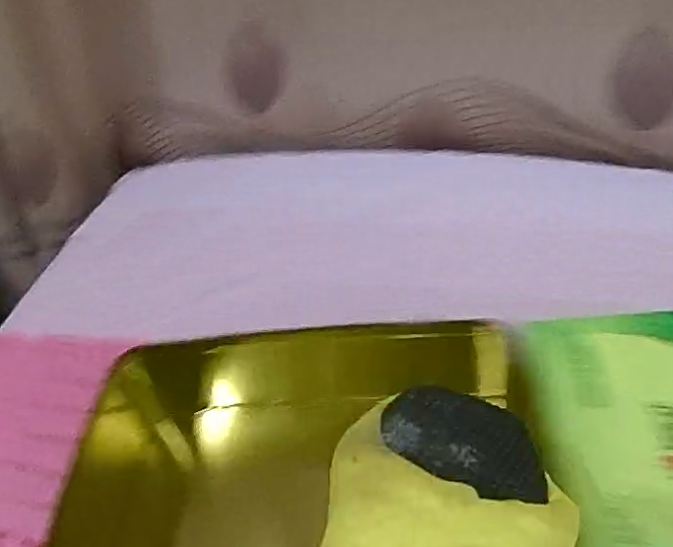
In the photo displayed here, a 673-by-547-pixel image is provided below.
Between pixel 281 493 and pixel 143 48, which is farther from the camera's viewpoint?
pixel 143 48

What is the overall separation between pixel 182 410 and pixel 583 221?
258 mm

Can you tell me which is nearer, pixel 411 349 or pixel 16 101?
pixel 411 349

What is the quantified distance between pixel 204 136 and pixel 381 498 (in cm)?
46.3

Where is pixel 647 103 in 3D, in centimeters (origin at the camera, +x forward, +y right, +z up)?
(37.0, 20.6, 12.9)

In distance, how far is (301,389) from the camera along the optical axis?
26.9 centimetres

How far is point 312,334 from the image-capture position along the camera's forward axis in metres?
0.248

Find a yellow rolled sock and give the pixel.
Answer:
(444, 538)

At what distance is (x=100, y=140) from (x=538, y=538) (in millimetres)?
531

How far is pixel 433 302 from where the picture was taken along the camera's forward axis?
0.319 m

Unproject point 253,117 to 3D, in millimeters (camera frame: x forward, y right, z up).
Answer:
(490, -70, 131)

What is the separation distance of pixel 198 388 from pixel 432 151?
0.881 ft

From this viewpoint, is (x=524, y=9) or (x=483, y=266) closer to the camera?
(x=483, y=266)

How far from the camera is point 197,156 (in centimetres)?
52.0

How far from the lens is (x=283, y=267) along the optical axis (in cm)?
36.7

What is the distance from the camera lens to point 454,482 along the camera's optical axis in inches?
3.99

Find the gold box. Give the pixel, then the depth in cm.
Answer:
[203,440], 27.0 cm

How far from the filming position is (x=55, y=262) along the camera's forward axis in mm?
441

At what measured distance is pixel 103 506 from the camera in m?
0.222
